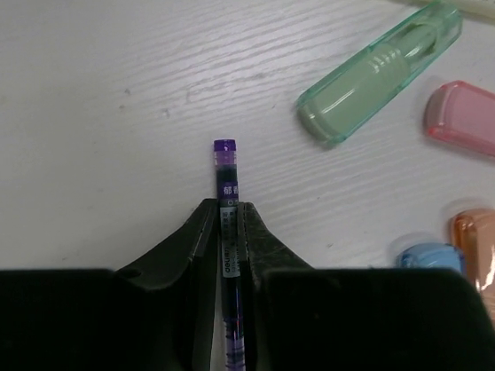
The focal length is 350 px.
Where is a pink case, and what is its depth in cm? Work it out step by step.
Location: (467, 116)
Opposite edges: (470, 148), (487, 91)
Apparent size = √((487 − 470)² + (148 − 91)²) = 59 px
True size ≈ 2.6 cm
Depth = focal length × true size ÷ apparent size = 350 × 2.6 ÷ 59 = 15.4 cm
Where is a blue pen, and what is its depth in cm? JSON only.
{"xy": [224, 147], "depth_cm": 14.9}
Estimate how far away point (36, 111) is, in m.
0.15
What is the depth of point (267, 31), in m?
0.15
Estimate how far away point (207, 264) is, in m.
0.10
